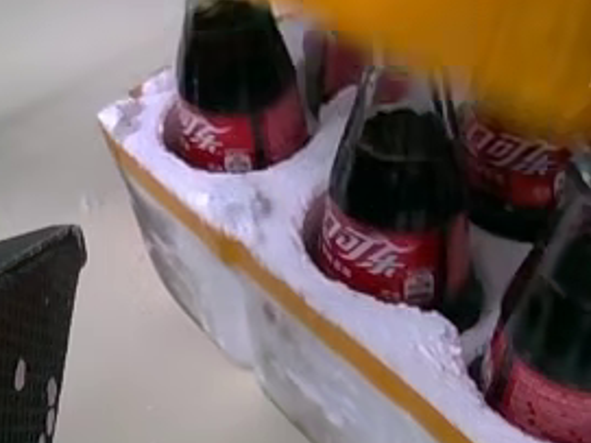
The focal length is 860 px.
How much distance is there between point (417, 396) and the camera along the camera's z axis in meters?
0.252

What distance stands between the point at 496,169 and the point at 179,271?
0.443 feet

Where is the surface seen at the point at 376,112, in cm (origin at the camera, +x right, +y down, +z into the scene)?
(2.4, -3.3, 25.8)

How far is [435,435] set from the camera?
0.254 m

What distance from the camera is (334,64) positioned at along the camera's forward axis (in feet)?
1.186

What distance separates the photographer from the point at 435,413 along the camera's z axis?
0.815 feet

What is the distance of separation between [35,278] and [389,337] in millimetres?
190

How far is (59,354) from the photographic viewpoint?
9.0 centimetres

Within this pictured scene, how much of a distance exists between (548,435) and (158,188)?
165 millimetres

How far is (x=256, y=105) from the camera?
12.78 inches

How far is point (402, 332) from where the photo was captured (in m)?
0.268

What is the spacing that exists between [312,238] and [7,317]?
234mm

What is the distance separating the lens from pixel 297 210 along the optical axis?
31.3cm

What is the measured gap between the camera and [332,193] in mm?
285

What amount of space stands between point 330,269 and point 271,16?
4.00 inches

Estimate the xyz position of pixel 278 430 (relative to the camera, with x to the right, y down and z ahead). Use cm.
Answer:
(-0.7, 8.5, 35.2)

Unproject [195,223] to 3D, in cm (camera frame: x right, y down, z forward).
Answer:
(-3.7, 0.1, 31.5)

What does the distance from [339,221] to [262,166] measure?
64 mm
